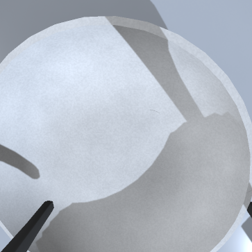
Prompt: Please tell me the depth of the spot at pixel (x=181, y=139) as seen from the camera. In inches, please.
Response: Approx. 3.6 inches.

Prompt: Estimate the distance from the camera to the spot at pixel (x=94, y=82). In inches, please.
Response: Approx. 3.5 inches.

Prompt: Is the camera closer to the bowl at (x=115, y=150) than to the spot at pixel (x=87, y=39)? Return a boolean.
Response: False

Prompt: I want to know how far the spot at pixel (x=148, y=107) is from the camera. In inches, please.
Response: Approx. 3.6 inches.

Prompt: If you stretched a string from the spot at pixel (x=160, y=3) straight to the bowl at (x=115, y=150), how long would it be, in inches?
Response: Approx. 2.7 inches.

